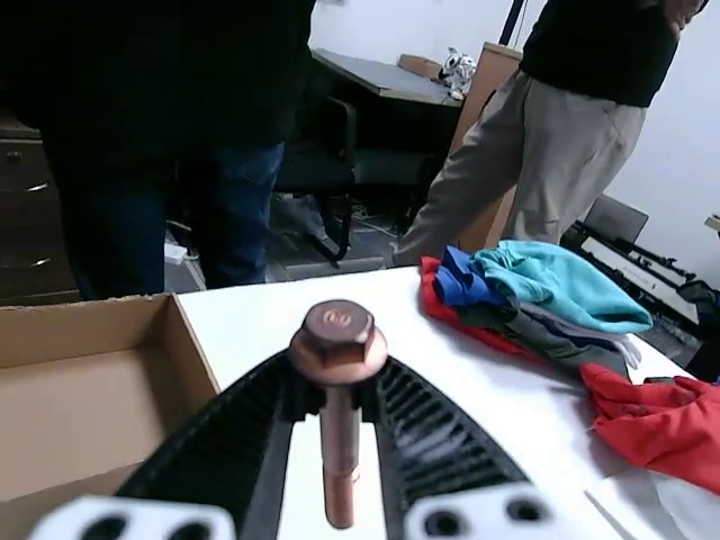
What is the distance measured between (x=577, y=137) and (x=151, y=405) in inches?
39.44

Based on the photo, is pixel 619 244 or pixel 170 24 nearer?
pixel 170 24

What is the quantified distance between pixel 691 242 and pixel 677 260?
0.367 ft

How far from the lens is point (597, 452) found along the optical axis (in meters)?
0.439

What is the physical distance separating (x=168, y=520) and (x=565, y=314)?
478 mm

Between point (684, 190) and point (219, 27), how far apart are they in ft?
8.762

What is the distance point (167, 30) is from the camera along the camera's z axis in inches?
21.32

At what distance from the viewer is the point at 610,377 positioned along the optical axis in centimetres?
45.0

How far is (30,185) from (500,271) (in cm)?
104.2

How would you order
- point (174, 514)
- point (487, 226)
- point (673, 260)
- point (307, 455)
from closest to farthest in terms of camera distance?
point (174, 514)
point (307, 455)
point (487, 226)
point (673, 260)

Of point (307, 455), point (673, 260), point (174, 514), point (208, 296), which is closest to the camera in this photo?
point (174, 514)

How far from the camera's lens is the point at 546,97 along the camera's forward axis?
1090mm

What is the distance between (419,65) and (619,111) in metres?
1.768

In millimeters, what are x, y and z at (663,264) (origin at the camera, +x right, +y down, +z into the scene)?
(1570, -25, 2648)

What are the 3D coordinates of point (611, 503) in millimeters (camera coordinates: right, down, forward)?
(190, 177, 387)

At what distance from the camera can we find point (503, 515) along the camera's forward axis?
0.074m

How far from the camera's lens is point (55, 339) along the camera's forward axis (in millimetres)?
378

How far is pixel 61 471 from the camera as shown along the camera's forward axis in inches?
12.46

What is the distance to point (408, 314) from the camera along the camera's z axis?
0.569 metres

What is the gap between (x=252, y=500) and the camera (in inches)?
3.10

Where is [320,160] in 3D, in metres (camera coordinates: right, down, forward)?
(-0.161, -0.431, 1.997)

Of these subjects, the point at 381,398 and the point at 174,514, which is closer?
the point at 174,514

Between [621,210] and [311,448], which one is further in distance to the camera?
[621,210]
